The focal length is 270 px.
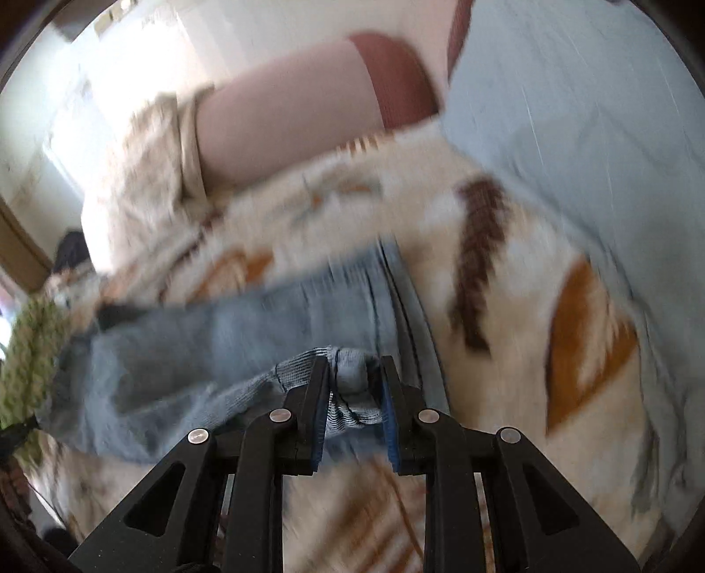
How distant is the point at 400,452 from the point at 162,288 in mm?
403

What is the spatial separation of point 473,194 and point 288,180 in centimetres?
28.6

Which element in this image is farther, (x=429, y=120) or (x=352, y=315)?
(x=429, y=120)

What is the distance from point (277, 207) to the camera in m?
0.356

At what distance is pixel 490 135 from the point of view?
9.96 inches

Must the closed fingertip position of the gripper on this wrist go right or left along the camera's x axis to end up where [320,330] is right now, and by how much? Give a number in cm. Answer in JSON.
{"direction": "left", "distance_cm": 2.3}

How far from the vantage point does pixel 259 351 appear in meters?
0.203

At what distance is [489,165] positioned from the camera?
0.897ft

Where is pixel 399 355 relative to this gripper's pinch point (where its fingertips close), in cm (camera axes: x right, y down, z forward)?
(3.2, 0.5, 4.8)

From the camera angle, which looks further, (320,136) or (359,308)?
(320,136)

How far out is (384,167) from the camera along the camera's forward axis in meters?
0.341

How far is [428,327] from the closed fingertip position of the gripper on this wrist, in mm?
85

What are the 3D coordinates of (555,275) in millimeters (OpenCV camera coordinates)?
(175, -16, 183)

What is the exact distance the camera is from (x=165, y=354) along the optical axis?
219 millimetres

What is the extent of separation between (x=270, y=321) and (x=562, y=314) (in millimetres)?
237

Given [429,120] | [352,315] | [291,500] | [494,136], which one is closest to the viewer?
[291,500]

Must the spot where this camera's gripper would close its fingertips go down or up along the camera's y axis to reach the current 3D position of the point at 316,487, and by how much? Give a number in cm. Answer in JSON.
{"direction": "down", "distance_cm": 9.0}

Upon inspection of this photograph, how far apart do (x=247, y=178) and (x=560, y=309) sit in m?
0.507

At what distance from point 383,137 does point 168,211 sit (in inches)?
14.96

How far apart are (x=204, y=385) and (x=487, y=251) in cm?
27.1

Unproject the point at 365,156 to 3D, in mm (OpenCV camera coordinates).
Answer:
(24, -210, 376)

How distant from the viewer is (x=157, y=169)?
371mm

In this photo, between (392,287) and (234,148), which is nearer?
(392,287)

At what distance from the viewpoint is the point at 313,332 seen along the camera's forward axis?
0.204 m

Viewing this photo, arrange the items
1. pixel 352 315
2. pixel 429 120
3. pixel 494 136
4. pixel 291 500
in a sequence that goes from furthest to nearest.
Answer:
1. pixel 429 120
2. pixel 494 136
3. pixel 352 315
4. pixel 291 500

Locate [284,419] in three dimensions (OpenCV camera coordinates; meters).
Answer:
(-0.020, 0.038, 0.075)

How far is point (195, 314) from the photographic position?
0.237 m
